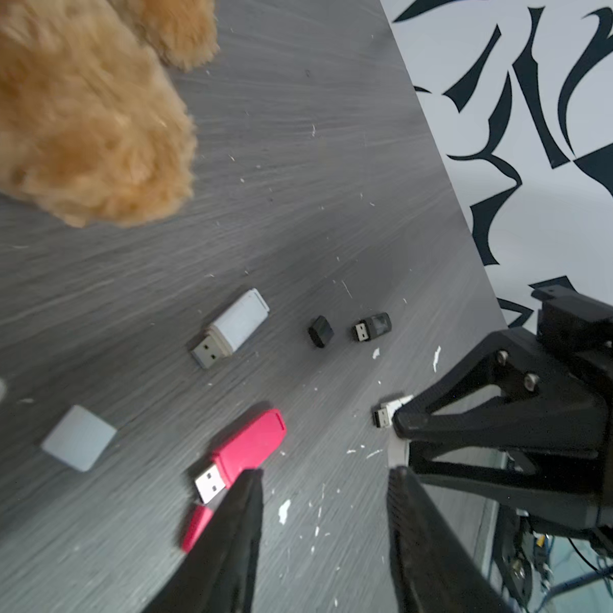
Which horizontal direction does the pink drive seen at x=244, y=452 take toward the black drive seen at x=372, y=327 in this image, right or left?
right
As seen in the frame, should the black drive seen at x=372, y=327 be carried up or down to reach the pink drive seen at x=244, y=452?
down
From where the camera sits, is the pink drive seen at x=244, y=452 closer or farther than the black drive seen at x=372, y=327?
closer
